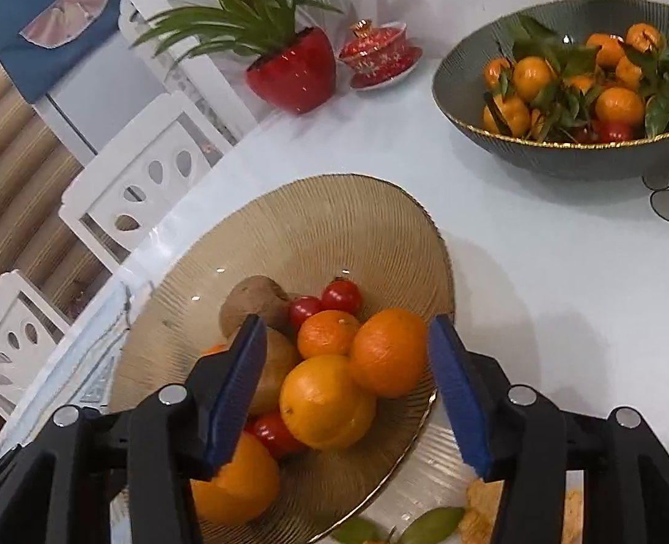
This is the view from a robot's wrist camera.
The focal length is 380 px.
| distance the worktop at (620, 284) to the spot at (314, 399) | 19 centimetres |
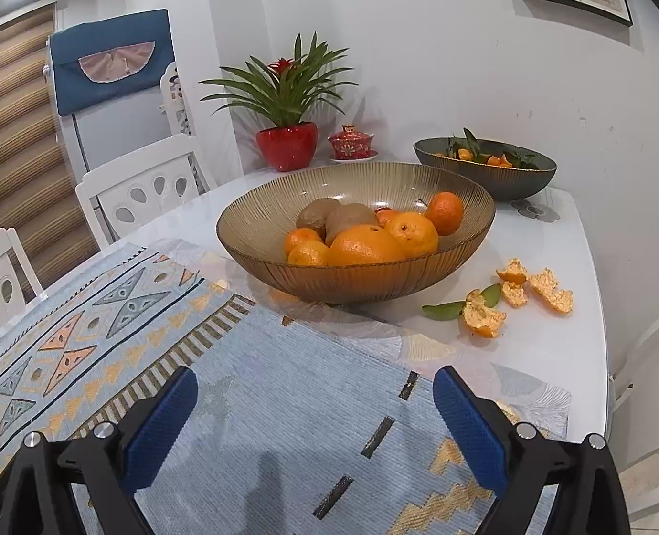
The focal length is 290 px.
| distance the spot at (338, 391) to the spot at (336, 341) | 4 centimetres |
